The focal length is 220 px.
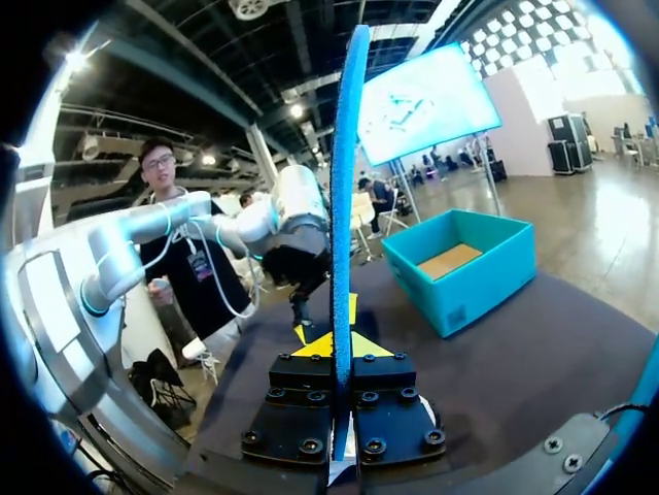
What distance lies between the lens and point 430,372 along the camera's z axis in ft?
1.081

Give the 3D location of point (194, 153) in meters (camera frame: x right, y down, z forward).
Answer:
(-4.238, -2.839, 4.569)

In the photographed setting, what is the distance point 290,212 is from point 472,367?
42.7cm

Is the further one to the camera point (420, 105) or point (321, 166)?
point (321, 166)

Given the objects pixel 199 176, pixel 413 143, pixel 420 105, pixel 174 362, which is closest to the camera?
pixel 420 105

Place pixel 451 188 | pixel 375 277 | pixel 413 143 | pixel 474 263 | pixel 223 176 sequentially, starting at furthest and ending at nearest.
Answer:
pixel 223 176 → pixel 451 188 → pixel 413 143 → pixel 375 277 → pixel 474 263

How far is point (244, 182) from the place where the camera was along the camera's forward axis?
6.506 m

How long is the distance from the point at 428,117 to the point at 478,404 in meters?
1.500

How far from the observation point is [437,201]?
14.554ft

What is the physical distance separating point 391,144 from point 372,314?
1275mm

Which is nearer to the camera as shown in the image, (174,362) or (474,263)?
(474,263)

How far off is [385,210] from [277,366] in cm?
405.0

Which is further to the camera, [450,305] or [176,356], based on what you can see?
[176,356]

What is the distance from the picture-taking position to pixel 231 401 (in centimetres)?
41.6

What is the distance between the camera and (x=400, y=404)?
6.0 cm

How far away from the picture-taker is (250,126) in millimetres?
4716

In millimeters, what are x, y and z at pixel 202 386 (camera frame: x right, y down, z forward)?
(-1500, 1402, 1611)

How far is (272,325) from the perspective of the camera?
76.7 cm

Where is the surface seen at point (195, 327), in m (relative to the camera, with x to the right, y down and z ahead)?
(-0.689, 0.341, 0.790)

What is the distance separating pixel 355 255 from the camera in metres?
3.586

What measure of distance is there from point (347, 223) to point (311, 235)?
0.945 ft

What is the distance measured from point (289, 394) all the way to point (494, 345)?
0.402 m

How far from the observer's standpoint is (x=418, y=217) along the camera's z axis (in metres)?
1.644
